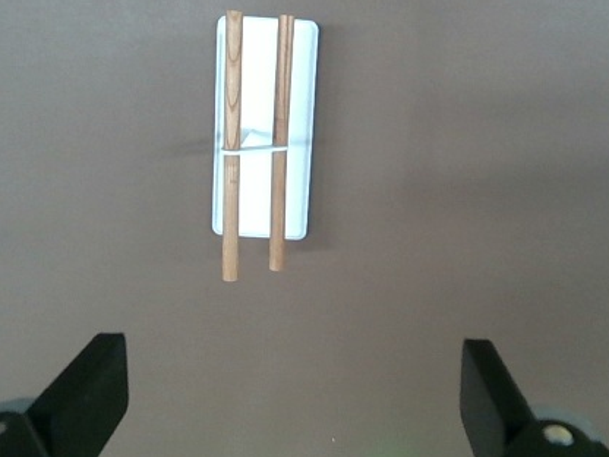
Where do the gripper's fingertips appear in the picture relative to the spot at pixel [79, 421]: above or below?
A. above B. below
A.
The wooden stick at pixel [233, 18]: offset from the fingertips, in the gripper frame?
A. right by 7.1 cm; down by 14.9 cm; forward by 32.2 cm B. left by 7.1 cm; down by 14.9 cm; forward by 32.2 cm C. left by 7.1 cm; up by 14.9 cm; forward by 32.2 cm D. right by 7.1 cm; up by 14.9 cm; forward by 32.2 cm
C.
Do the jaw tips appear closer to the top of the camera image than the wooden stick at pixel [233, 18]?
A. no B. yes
A.
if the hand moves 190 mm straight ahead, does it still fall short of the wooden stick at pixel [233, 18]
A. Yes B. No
A.
